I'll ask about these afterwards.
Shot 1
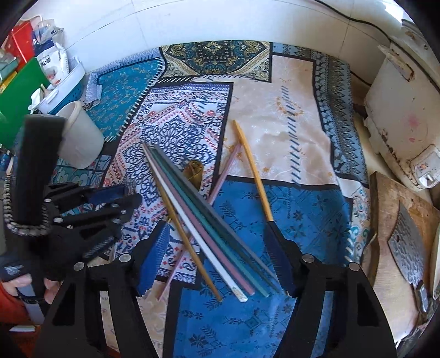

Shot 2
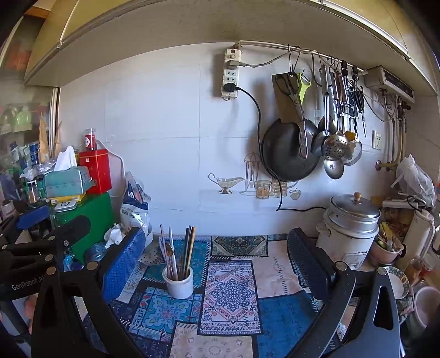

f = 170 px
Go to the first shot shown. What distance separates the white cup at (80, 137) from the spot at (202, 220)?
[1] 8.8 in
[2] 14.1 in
[1] 8.8 in
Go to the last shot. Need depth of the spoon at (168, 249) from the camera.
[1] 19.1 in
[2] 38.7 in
[1] 19.1 in
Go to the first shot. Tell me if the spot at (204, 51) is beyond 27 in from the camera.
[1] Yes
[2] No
[2] No
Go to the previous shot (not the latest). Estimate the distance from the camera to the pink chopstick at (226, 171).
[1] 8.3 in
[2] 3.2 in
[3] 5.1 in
[1] 8.3 in
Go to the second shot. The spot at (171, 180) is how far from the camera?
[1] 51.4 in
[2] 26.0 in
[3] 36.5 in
[2] 26.0 in
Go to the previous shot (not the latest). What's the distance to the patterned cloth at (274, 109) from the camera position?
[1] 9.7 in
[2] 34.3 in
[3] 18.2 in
[1] 9.7 in
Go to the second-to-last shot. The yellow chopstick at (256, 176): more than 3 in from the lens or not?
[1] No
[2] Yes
[2] Yes
